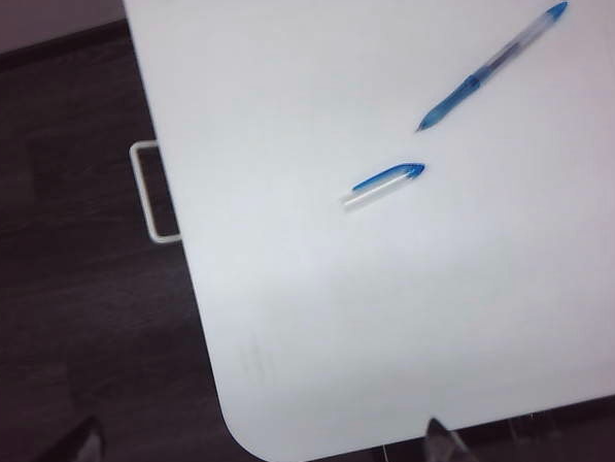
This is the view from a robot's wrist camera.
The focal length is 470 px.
The remaining forward travel before the fingers are even with the pen @ (537, 29) is 30.9 cm.
In the photo, the pen @ (537, 29) is found to the right of the gripper.
